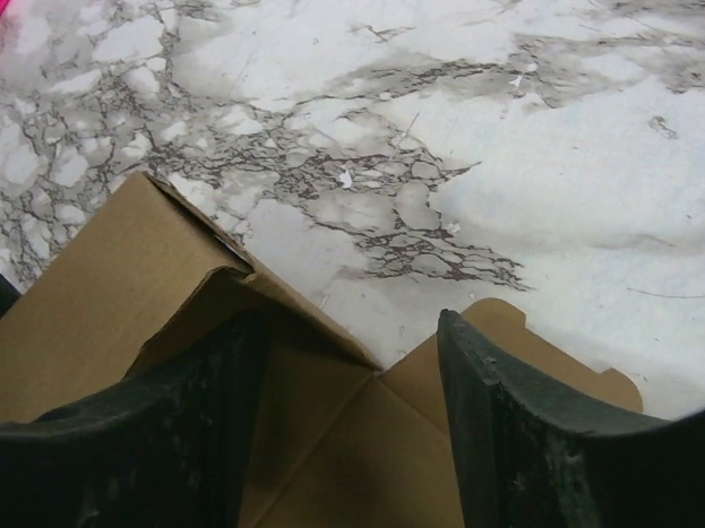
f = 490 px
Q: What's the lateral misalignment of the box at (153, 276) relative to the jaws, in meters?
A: Around 0.04 meters left.
